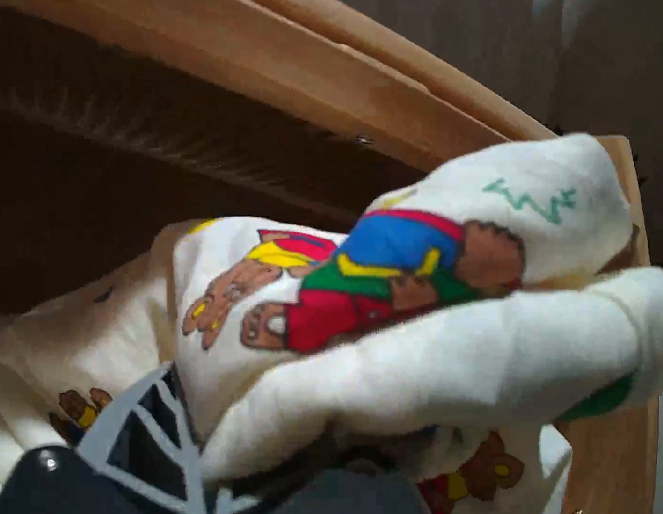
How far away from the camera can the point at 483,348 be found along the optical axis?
0.07m

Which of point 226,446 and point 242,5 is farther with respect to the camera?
point 242,5

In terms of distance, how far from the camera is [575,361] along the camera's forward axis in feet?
0.25

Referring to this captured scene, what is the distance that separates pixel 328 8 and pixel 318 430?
15.0 cm

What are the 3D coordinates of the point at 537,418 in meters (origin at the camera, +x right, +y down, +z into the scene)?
(0.035, 0.027, 0.079)

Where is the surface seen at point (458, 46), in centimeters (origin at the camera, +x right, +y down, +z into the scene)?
(39.1, -62.1, 137.6)

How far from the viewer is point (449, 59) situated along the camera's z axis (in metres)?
1.36

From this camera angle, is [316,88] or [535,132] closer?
[316,88]

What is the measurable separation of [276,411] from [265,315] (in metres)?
0.02

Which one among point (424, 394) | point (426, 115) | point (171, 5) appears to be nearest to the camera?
point (424, 394)

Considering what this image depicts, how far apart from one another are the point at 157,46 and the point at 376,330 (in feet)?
0.31

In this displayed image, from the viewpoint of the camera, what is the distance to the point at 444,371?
2.91 inches

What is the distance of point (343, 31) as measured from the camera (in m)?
0.17

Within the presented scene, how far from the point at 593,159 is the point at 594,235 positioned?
0.01 metres

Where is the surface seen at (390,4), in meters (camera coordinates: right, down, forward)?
(0.180, -0.686, 1.231)

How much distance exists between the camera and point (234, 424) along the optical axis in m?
0.08

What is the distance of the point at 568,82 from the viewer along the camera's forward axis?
65.24 inches

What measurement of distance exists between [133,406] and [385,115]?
116 mm

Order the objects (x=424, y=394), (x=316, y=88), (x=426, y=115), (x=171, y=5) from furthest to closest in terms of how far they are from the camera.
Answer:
(x=426, y=115)
(x=316, y=88)
(x=171, y=5)
(x=424, y=394)

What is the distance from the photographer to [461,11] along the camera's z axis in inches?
54.43

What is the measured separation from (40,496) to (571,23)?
2087 millimetres

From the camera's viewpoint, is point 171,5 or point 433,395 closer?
point 433,395

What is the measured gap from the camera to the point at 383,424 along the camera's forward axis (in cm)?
7.5
